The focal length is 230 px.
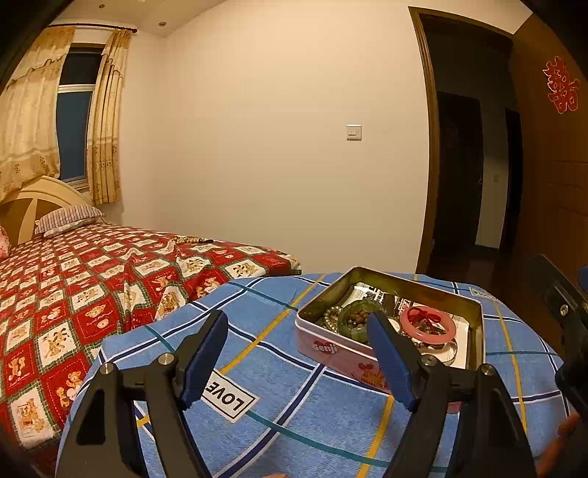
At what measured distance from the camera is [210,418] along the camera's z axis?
14.1cm

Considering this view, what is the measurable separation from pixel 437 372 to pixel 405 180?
1.27m

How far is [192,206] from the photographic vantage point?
1.76 metres

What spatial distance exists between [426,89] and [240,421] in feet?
4.91

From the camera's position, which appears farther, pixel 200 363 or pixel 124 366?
pixel 124 366

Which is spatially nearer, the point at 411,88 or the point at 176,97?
the point at 411,88

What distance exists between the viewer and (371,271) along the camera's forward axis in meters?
0.31

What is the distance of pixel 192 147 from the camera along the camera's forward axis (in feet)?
5.14

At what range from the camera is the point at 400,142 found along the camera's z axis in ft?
3.44

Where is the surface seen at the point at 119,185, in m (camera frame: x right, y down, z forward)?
(-1.642, -0.639, 1.558)

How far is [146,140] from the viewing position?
1.69 m

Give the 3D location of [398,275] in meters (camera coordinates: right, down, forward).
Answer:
(0.187, 0.039, 0.386)

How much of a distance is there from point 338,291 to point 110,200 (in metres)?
2.10

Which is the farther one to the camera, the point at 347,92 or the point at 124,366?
the point at 347,92

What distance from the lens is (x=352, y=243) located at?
53.20 inches

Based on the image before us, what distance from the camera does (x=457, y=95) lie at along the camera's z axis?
1.72m

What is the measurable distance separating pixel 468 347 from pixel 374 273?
17.2 cm

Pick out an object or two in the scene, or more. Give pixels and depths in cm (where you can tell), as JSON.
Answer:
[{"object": "red bear-print cover", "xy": [73, 293]}, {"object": "blue checked cloth", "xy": [294, 423], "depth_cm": 14.8}, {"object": "pink tin box", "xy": [333, 350], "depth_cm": 19.8}, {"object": "green bead bracelet", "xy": [352, 319]}, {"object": "bead string", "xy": [188, 241]}, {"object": "pink bangle", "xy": [428, 322]}]
